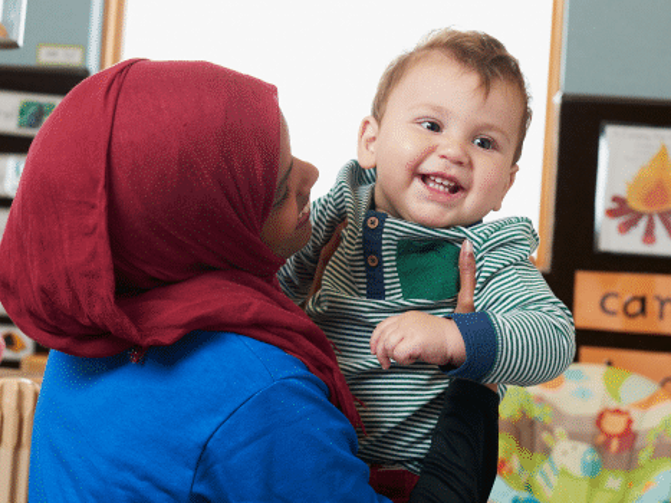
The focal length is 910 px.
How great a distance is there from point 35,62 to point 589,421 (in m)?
2.21

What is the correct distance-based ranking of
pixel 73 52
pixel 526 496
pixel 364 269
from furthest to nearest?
1. pixel 73 52
2. pixel 526 496
3. pixel 364 269

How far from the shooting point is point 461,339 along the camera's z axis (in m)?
0.85

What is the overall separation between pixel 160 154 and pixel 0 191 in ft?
8.82

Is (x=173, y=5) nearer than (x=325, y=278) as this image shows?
No

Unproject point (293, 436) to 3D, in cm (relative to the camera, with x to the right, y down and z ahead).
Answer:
(-3, 14, 68)

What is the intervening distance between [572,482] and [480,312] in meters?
1.95

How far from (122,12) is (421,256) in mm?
2584

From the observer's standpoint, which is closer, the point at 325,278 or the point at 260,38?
the point at 325,278

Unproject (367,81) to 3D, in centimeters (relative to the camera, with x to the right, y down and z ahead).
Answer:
(11, -61, 328)

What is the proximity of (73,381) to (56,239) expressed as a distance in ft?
0.60

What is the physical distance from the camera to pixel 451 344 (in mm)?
848

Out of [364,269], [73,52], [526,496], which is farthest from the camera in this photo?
[73,52]

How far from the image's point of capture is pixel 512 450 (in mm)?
2685

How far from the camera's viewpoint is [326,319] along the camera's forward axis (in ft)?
3.30

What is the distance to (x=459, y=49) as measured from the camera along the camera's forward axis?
3.45 feet

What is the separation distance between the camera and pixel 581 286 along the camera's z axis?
311 cm

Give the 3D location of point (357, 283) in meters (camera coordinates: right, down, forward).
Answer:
(0.02, 0.04, 1.02)

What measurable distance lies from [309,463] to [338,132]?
263cm

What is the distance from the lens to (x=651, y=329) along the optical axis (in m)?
3.12

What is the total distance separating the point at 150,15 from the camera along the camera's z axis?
3.33m

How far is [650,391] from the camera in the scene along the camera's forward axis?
9.20 feet

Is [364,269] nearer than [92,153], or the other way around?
[92,153]
